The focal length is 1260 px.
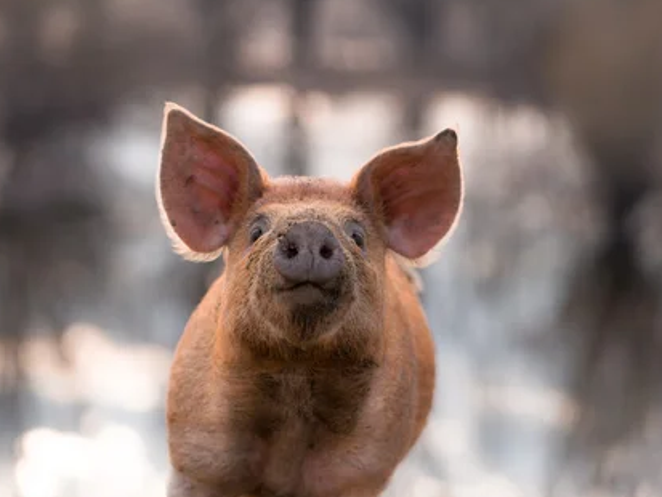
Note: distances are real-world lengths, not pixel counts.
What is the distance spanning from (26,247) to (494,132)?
14.7 feet

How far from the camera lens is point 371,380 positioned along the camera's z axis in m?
2.90

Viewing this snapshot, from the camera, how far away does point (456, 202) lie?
313 centimetres

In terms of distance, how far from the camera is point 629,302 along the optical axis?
11.4 metres

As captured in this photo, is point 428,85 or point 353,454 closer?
point 353,454

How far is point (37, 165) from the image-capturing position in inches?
460

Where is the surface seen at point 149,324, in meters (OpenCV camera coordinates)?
(-1.46, 0.61, 10.13)

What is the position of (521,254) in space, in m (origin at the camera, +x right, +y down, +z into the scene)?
(1.83, 0.05, 12.07)

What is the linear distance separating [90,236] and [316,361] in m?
9.39

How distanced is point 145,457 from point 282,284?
5928 mm

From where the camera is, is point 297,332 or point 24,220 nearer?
point 297,332

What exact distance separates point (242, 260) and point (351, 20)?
370 inches

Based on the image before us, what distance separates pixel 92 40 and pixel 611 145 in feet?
16.2

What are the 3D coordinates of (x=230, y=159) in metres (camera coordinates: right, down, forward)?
(-0.24, -0.21, 3.02)

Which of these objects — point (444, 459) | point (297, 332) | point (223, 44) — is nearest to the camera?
point (297, 332)

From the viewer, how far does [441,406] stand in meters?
9.86

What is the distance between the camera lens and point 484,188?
1186 cm

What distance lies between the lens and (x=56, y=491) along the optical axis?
24.1 feet

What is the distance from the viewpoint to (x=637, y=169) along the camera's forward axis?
471 inches

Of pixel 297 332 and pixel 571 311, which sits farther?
pixel 571 311

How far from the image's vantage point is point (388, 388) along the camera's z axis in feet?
9.80

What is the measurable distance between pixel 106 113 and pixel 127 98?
25 centimetres

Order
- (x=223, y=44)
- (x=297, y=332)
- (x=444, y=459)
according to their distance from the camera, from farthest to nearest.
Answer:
(x=223, y=44) > (x=444, y=459) > (x=297, y=332)
